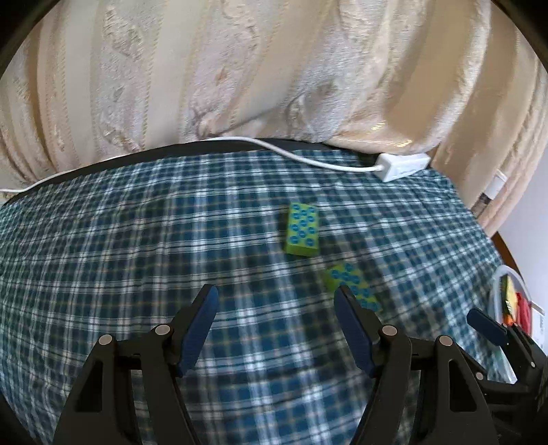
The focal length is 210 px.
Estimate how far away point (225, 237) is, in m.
0.215
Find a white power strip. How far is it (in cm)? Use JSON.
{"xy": [396, 166], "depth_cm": 30.7}
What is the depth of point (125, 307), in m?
0.148
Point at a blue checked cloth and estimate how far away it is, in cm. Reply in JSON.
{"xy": [109, 251], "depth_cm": 18.1}
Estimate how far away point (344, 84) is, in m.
0.222
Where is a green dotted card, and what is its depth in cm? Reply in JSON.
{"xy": [301, 241], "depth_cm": 20.4}
